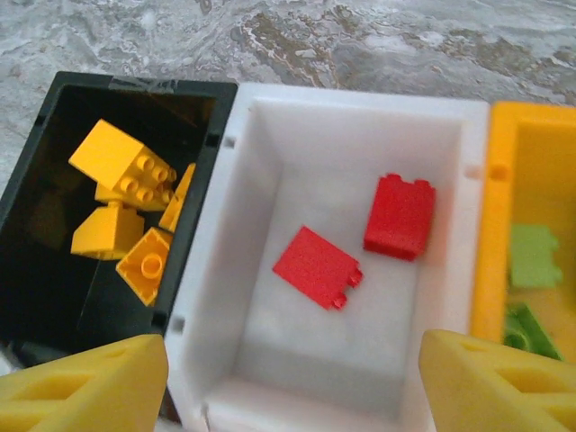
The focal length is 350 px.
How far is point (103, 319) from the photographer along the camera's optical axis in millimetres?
244

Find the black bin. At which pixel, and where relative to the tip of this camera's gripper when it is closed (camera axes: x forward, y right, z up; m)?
(136,83), offset (0.103, -0.087, 0.110)

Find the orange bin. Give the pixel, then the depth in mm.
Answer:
[494,226], 138 mm

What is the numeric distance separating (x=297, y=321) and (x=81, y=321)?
155mm

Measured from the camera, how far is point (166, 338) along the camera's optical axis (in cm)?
15.3

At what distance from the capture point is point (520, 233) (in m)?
0.177

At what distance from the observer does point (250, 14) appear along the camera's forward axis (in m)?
0.297

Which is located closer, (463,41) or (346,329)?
(346,329)

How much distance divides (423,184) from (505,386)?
146mm

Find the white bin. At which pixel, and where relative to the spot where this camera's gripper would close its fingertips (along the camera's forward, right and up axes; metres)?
(360, 100), offset (0.073, 0.033, 0.091)

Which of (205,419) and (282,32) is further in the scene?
(282,32)

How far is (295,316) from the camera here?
0.219 m

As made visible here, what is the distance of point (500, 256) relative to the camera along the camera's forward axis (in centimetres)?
13.5

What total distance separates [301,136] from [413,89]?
0.338ft

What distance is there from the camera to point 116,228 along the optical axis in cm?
22.5

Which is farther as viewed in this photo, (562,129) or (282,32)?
(282,32)

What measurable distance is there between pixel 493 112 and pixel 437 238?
2.42 inches

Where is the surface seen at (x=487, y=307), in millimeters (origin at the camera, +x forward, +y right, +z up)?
(131, 74, -34)

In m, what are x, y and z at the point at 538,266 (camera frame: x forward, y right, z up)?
(0.171, 0.122, -0.025)

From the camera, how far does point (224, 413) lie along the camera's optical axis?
0.562ft
